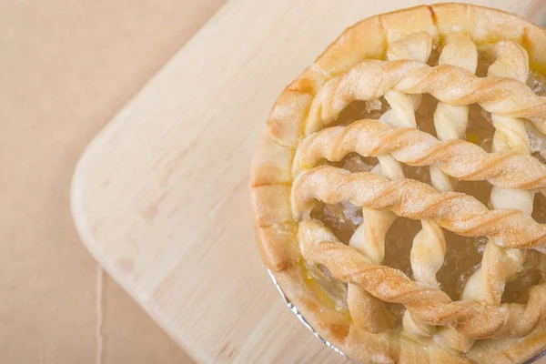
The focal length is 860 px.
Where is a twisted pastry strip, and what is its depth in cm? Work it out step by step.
Position in the image: (449, 132)
Opposite edges: (444, 342), (455, 34)
Size in the image = sqrt((455 - 444)^2 + (342 - 34)^2) = 308 px
True size: about 12.2 cm
Depth = focal length * true size / size in the image = 860 * 12.2 / 308 = 34.1 cm
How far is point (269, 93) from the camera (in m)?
0.433
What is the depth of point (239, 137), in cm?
43.3
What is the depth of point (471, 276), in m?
0.338
